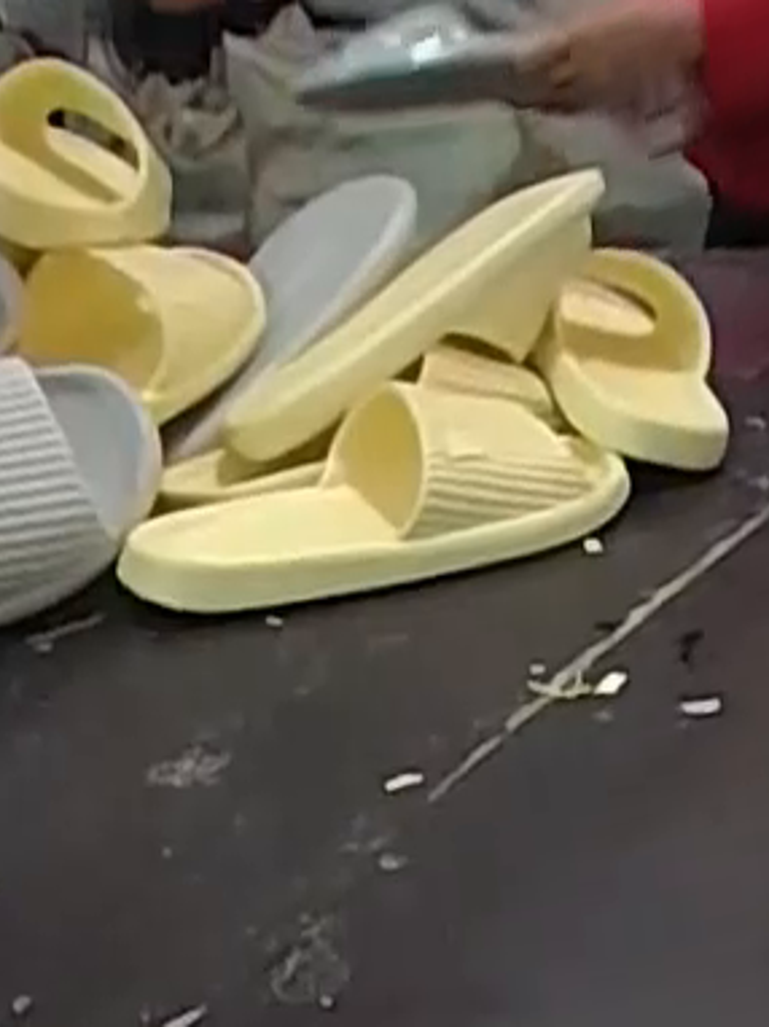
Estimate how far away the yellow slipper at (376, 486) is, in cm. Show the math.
Opposite edges: (115, 569), (621, 457)
Physical span across the view: about 24.3 cm
Span in the image = sqrt((621 - 115)^2 + (569 - 457)^2) = 518 px
Focal length: about 1660 px
Depth = focal length * physical span / span in the image = 1660 * 24.3 / 518 = 77.9 cm
